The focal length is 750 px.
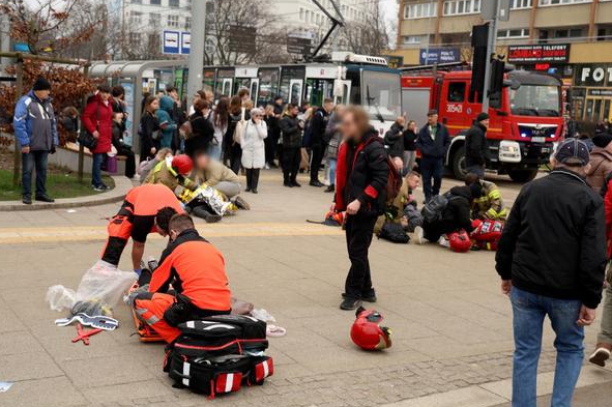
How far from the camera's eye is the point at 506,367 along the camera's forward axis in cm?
586

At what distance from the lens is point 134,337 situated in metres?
5.77

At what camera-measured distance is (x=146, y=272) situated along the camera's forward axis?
6.63 metres

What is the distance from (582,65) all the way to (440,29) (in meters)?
17.1

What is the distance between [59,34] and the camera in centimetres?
3066

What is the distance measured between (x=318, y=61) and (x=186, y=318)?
1753 centimetres

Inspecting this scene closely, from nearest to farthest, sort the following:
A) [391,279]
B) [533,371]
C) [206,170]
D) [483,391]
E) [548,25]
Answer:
[533,371], [483,391], [391,279], [206,170], [548,25]

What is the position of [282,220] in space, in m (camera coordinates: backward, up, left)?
(-11.80, -0.26, 0.38)

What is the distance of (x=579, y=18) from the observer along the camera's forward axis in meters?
48.4

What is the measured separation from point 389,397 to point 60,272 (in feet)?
13.1

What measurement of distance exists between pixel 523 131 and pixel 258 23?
45030mm

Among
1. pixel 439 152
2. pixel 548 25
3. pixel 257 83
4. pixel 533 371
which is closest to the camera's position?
pixel 533 371

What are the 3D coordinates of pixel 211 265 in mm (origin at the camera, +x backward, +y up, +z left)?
(-5275, -439, 666)

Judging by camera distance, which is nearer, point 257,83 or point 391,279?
point 391,279

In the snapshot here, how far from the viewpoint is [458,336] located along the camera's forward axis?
258 inches

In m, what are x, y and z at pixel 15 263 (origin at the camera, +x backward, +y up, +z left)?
(-7.78, -0.63, 3.04)

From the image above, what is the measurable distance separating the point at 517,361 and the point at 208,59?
45642 millimetres

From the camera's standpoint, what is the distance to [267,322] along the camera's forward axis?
632 centimetres

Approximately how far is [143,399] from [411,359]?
2.18 metres

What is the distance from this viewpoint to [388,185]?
700 cm

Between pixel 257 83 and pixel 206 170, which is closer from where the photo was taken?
pixel 206 170

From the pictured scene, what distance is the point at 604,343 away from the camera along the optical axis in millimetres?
6126

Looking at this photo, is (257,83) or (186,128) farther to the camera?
(257,83)
